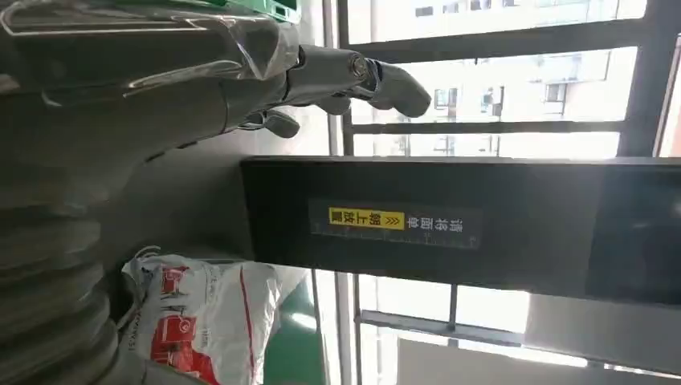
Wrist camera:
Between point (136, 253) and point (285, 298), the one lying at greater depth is point (285, 298).
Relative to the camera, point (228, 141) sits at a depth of four hundred forty-seven millimetres.
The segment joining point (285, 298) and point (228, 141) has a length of three hundred forty-nine millimetres.
